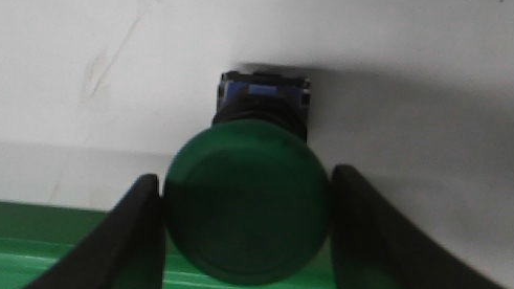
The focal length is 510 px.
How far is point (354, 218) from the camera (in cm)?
9.4
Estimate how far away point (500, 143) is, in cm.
18.5
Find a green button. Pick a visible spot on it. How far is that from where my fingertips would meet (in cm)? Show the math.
Where the fingertips would meet: at (254, 211), depth ≈ 11.7 cm
Green button: at (246, 189), depth ≈ 11.2 cm
Ahead = object depth - fingertip depth = 11.2 - 11.7 = -0.5 cm
Right of the fingertips ≈ -0.2 cm
Down from the fingertips ≈ -0.6 cm
Distance = √(ahead² + right² + down²) = √((-0.5)² + (-0.2)² + (-0.6)²) = 0.8 cm
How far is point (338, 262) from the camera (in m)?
0.107
